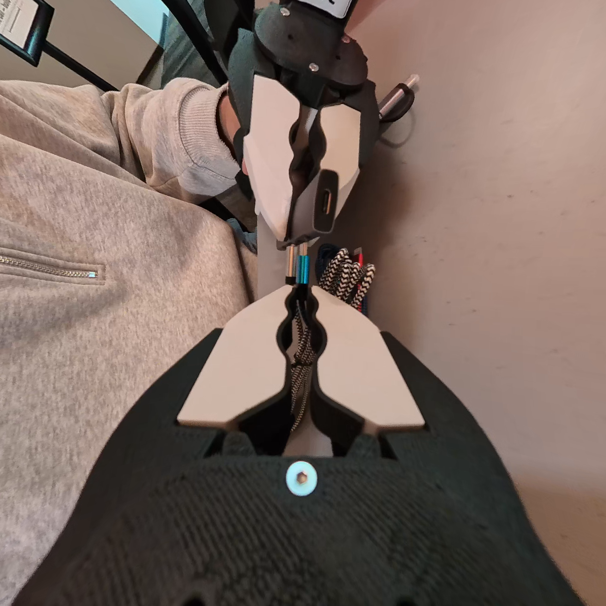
> Which has the lower depth value, the spot at (231,364) or the silver-sleeved plug @ (290,265)?
1. the spot at (231,364)
2. the silver-sleeved plug @ (290,265)
1. the spot at (231,364)
> Need to know if the spot at (498,259) is further from the camera than the spot at (365,319).
1. Yes
2. No
1. Yes
> depth of the spot at (108,241)
1. 414 millimeters
2. 247 millimeters
2. 247 millimeters
> Measure the spot at (108,241) to the silver-sleeved plug @ (290,265), straight line.
1. 742 millimeters
2. 492 millimeters
3. 326 millimeters
4. 216 millimeters
4. 216 millimeters
> Depth estimate for the spot at (256,339), please.
1. 91 millimeters
2. 179 millimeters
3. 24 millimeters
4. 47 millimeters
1. 91 millimeters
> Estimate the distance between the camera and the spot at (528,361).
1. 28 millimeters
2. 79 millimeters
3. 47 millimeters
4. 134 millimeters
4. 134 millimeters
> What's the 3D distance the spot at (528,361) to the spot at (231,364)?
1. 221 millimeters
2. 322 millimeters
3. 152 millimeters
4. 104 millimeters
3. 152 millimeters
